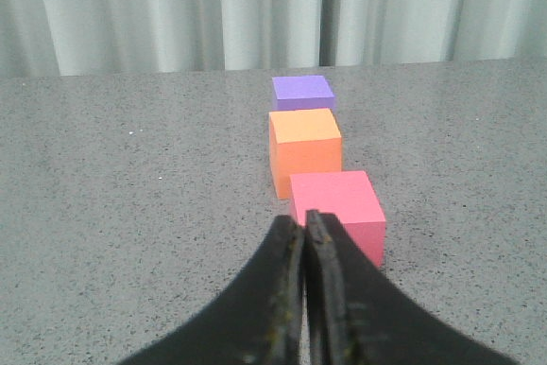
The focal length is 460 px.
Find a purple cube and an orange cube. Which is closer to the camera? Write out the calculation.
Purple cube: at (295, 93), depth: about 49.1 cm
Orange cube: at (305, 138), depth: about 40.5 cm
Comparison: 40.5 < 49.1
Closer: orange cube
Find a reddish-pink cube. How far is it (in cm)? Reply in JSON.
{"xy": [345, 193], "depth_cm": 33.9}
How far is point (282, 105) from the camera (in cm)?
48.3
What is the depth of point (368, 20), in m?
0.727
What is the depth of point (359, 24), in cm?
71.0
